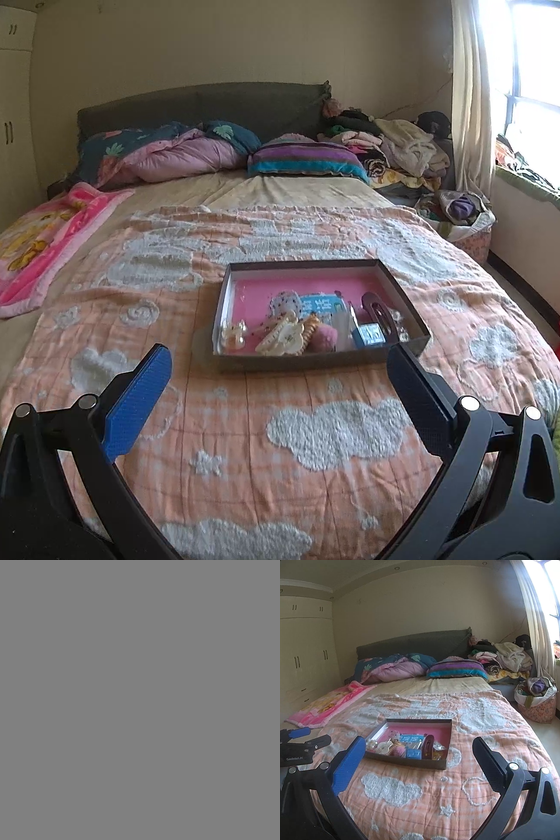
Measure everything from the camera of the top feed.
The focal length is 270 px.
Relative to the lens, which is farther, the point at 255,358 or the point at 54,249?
the point at 54,249

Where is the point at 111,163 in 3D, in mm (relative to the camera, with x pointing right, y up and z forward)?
(-843, 577, 1033)

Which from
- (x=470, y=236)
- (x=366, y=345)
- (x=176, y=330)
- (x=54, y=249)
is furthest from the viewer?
(x=470, y=236)

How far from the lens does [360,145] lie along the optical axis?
1.545 metres

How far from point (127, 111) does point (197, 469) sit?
2.380 metres

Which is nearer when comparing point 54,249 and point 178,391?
point 178,391

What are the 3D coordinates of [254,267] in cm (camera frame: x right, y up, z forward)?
(-4.8, 2.3, 50.5)

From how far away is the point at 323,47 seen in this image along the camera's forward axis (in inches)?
63.57

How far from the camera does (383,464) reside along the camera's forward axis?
227mm

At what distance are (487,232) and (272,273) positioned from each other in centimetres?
150.6

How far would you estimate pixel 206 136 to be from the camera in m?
1.244

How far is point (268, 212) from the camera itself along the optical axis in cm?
80.4

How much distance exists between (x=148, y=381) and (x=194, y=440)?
22.0 cm

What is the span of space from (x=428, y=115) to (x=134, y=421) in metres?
2.470

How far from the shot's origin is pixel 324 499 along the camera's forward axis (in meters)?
0.201

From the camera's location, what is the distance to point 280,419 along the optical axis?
278mm

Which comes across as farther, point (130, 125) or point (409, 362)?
point (130, 125)

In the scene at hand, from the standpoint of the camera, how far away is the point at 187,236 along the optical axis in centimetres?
65.6

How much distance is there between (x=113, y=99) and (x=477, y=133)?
2.922m

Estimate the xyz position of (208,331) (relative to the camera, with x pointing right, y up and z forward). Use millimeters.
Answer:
(-109, -80, 391)

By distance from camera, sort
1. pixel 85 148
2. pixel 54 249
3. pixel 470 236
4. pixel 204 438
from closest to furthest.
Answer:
pixel 204 438 < pixel 54 249 < pixel 85 148 < pixel 470 236

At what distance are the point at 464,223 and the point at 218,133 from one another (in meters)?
1.514

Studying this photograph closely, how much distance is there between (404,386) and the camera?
0.304ft
